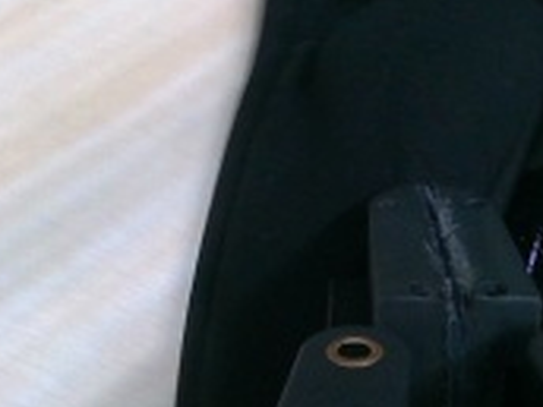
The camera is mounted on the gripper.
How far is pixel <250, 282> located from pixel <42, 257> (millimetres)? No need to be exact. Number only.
44
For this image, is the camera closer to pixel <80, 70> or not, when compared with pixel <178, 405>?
No.
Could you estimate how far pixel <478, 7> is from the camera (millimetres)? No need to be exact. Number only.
124
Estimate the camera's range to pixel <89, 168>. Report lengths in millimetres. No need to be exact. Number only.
130
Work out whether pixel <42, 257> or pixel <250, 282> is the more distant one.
pixel <42, 257>
